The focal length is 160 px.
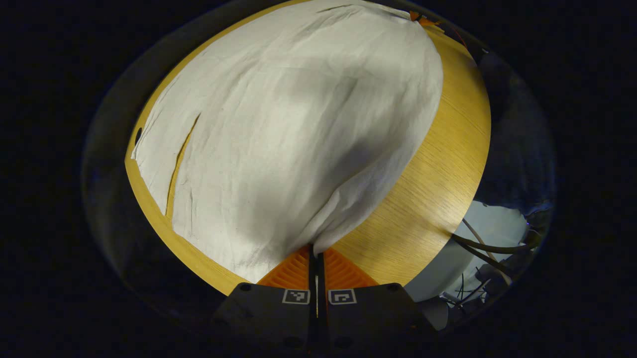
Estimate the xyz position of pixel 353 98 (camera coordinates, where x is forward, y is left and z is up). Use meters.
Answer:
(0.127, -0.033, 0.088)

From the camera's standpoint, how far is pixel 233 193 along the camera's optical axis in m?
0.15

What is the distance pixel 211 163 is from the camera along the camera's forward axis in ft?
0.50

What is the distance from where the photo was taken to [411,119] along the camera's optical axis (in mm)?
119

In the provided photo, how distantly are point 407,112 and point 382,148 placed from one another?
50mm

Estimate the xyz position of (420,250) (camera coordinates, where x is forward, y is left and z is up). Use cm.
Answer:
(12.6, -10.7, -8.2)

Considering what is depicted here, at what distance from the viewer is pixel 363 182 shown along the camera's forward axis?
129mm

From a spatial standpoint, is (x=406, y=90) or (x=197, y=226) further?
(x=197, y=226)

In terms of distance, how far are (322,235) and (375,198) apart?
60 millimetres

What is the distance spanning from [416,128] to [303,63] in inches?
5.55

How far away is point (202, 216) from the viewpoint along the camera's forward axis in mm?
161

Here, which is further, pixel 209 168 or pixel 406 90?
pixel 209 168

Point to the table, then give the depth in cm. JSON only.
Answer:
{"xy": [438, 199], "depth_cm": 11.9}

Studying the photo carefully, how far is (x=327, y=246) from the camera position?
131 millimetres

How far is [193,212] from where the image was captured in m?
0.16

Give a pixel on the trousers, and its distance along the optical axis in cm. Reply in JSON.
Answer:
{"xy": [288, 134], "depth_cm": 14.0}

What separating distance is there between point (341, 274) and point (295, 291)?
3.7 centimetres

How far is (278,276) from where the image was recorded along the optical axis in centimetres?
8.5

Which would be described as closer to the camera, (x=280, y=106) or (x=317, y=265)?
(x=317, y=265)
